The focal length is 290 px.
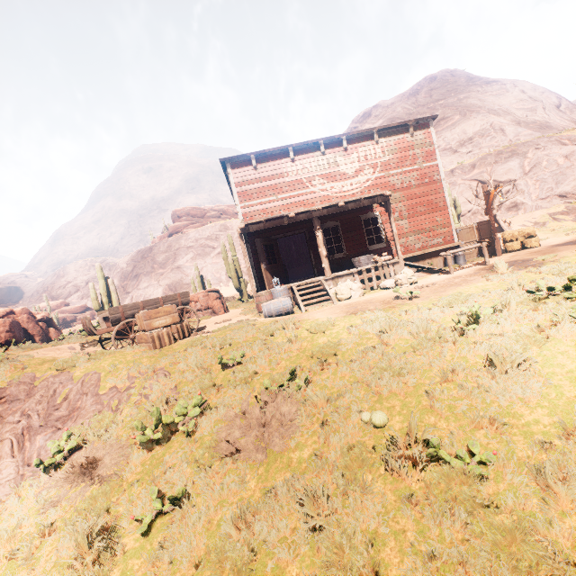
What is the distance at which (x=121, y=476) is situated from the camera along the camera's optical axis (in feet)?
15.5

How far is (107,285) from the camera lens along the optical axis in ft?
60.8

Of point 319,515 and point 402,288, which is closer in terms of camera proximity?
point 319,515

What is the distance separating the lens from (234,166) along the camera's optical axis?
43.1ft

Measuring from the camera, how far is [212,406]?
18.5 feet

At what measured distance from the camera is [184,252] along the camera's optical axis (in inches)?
1779

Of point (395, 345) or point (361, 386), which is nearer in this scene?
point (361, 386)

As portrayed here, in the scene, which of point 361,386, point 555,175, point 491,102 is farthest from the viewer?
point 491,102

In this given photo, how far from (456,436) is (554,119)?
53.1 m

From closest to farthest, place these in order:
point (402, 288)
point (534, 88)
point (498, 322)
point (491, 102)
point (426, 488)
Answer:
1. point (426, 488)
2. point (498, 322)
3. point (402, 288)
4. point (491, 102)
5. point (534, 88)

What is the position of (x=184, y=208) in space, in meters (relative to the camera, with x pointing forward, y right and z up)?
(56.38, -20.35, 15.59)

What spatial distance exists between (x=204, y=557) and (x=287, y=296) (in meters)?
7.99

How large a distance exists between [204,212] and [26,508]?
55485 mm

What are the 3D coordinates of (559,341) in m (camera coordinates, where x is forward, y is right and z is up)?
(4.41, 4.15, -0.82)

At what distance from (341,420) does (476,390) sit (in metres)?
1.86

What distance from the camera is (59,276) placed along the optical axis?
2440 inches

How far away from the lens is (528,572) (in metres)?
2.21

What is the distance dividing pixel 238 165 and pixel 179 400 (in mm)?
10767

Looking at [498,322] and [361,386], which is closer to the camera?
[361,386]

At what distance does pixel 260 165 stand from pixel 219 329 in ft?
26.4

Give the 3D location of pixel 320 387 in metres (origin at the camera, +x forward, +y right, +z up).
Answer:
(5.27, 0.60, -1.82)

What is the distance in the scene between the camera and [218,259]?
42344 millimetres

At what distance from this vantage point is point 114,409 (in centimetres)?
634
